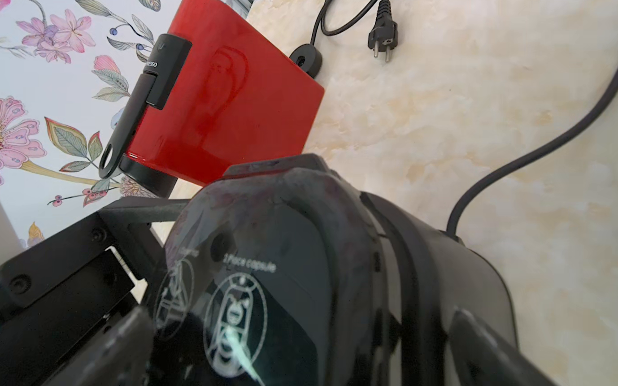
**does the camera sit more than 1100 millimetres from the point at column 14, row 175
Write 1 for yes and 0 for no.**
0

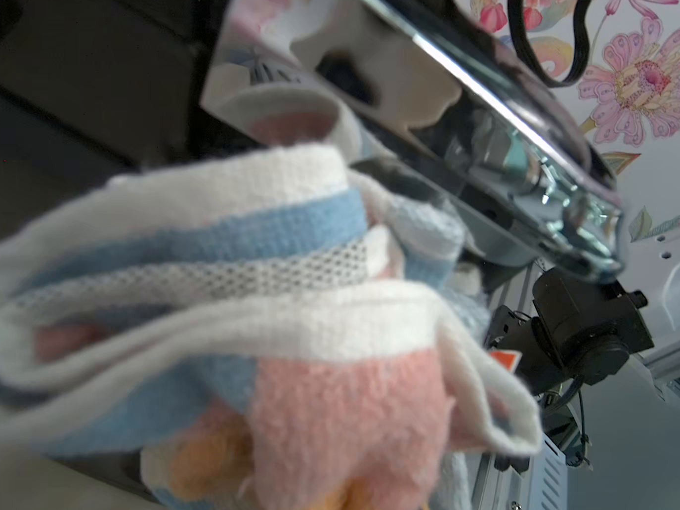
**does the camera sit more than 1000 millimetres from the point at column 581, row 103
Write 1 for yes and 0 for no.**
0

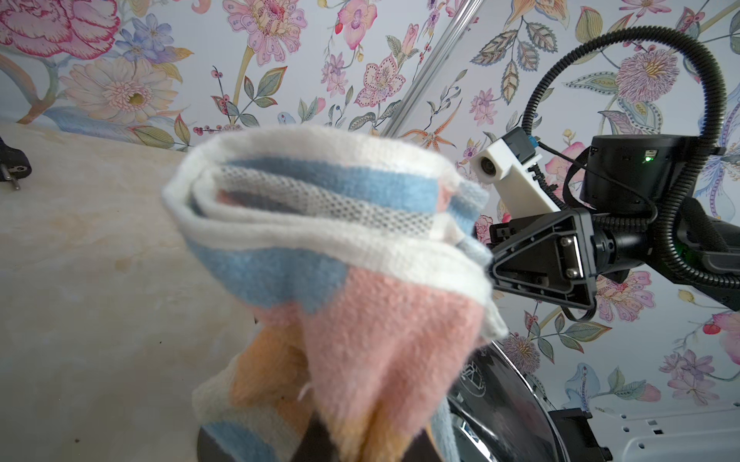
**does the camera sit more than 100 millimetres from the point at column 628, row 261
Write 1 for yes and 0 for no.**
1

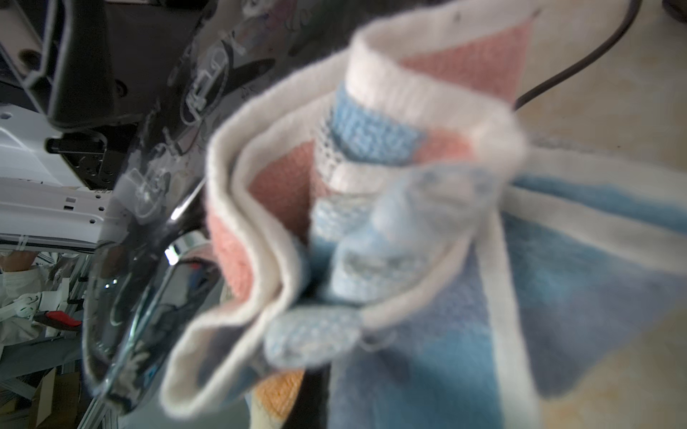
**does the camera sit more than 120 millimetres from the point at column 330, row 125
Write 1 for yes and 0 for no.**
0

